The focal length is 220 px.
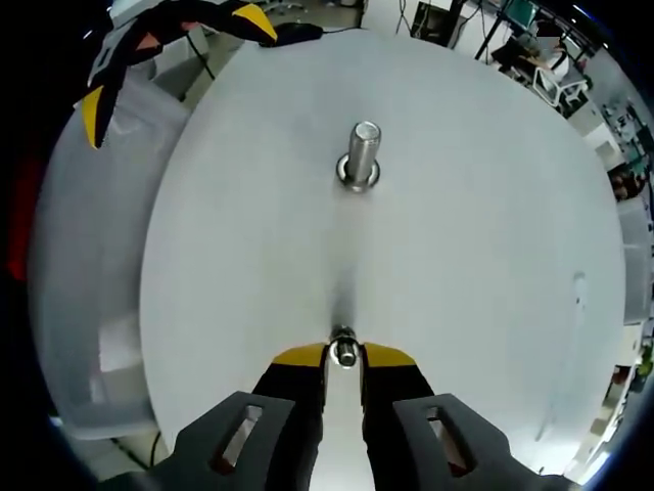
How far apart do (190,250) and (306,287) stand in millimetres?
118

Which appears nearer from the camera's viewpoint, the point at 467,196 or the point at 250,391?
the point at 250,391

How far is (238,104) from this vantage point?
0.671 feet

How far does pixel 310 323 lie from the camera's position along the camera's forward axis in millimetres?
162

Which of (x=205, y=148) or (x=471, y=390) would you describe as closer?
(x=471, y=390)

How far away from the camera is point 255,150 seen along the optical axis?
0.190 meters

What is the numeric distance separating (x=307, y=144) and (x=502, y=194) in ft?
0.715

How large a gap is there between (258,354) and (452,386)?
0.177 metres

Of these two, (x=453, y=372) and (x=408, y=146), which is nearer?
(x=453, y=372)

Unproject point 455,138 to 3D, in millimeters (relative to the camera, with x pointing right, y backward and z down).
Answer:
(135, -196, -127)

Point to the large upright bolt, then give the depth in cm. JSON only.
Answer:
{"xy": [360, 155], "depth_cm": 13.5}

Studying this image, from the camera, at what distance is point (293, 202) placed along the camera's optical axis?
180mm

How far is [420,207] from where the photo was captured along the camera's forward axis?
18.0cm

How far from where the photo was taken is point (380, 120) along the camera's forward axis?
198mm

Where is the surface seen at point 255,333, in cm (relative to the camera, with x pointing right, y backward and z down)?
(-6.6, -16.0, 6.9)

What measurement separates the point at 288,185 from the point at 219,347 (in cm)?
15.6

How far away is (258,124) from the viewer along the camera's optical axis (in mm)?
197

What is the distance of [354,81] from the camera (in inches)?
8.28
